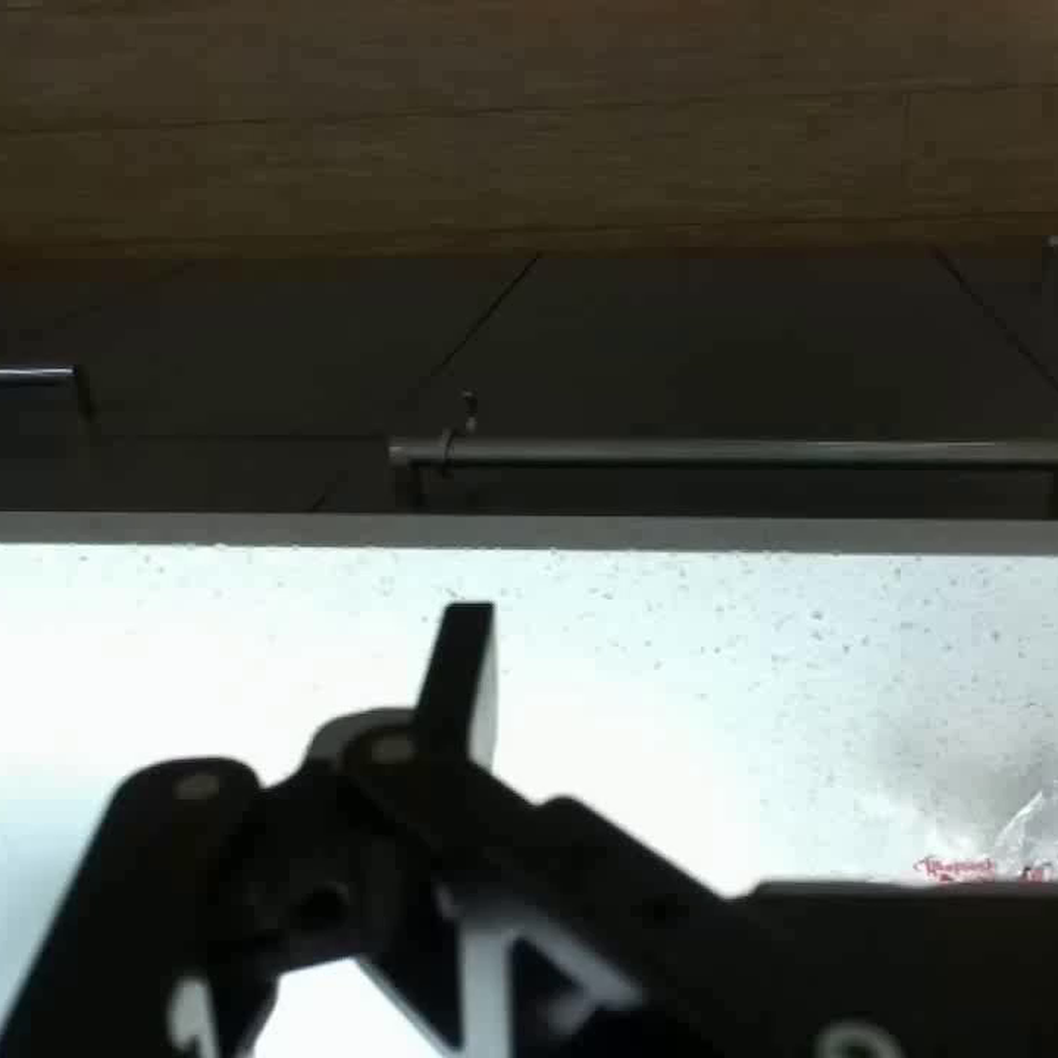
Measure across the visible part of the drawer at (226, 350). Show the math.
Real size ≈ 34.7 cm
Opposite edges: (28, 357), (460, 343)
Size in the image = √((460 - 28)² + (357 - 343)²) = 432 px
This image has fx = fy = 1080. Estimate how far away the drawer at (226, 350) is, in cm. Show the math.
Distance = focal length × real size / size in the image = 1080 × 34.7 / 432 = 86.8 cm
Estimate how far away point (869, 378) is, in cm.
71.4
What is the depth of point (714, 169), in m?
1.235
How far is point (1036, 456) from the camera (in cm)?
50.2
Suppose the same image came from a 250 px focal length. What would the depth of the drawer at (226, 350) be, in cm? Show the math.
Distance = focal length × real size / size in the image = 250 × 34.7 / 432 = 20.1 cm
